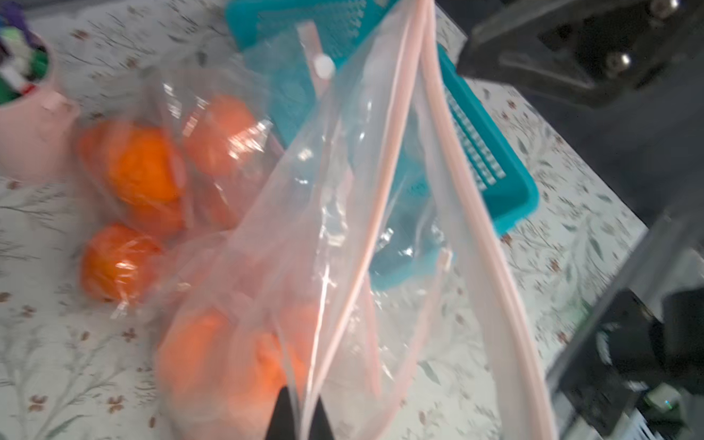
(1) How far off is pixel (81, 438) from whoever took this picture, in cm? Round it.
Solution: around 28 cm
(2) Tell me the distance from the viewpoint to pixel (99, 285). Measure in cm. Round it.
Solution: around 28 cm
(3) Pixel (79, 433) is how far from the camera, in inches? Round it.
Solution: around 11 in
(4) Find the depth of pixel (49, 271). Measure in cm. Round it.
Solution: around 31 cm
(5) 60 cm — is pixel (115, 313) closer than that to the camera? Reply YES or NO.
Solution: YES
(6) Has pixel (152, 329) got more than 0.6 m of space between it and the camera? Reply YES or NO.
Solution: NO
